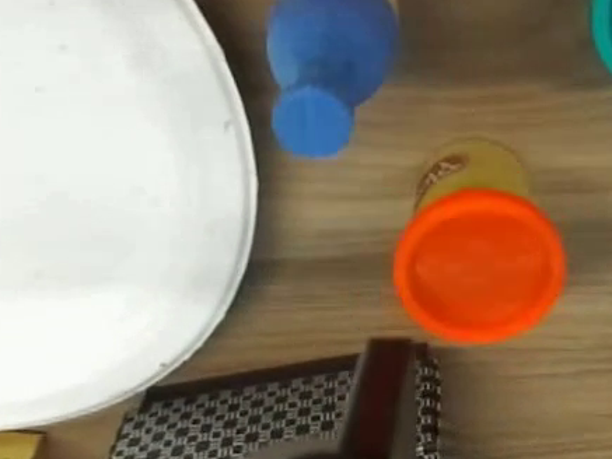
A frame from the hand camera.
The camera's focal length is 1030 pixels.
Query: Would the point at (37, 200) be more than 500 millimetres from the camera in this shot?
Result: no
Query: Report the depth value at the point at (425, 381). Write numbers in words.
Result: three hundred fifty-five millimetres
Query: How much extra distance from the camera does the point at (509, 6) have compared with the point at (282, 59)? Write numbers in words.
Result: sixty-six millimetres
